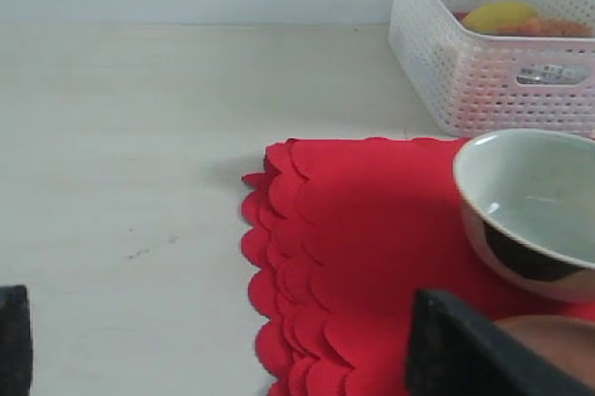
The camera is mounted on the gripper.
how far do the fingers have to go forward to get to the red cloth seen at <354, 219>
24.0 cm
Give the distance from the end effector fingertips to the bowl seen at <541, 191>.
31.5 cm
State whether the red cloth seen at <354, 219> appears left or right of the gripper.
right
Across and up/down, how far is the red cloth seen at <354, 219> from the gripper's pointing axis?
right: 8.0 cm, down: 9.0 cm
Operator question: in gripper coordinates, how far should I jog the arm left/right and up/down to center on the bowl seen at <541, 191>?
right: 18.9 cm, down: 7.2 cm
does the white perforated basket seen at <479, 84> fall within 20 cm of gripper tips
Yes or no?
no
